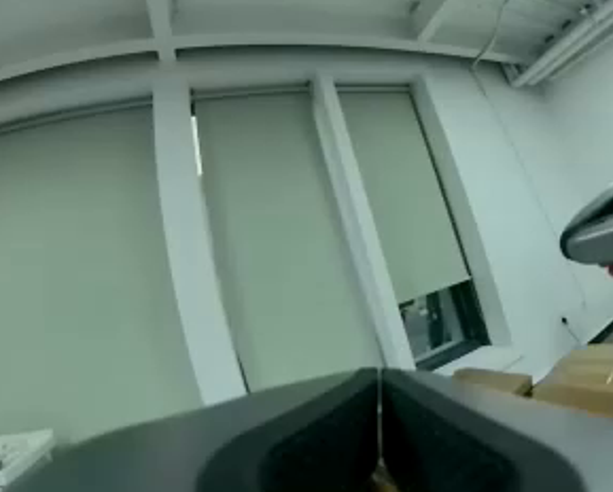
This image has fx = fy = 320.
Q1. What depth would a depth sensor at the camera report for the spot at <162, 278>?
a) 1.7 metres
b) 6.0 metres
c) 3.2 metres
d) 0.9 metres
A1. a) 1.7 metres

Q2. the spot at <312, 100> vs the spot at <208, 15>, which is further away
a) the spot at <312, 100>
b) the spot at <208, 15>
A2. a) the spot at <312, 100>

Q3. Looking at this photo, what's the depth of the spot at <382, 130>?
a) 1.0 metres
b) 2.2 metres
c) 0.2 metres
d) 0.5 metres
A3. b) 2.2 metres

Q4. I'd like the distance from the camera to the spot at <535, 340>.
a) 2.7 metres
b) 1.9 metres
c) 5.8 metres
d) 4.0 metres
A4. b) 1.9 metres

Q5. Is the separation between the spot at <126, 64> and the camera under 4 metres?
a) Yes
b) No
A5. a) Yes

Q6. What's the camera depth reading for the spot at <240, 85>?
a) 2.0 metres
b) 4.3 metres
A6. a) 2.0 metres

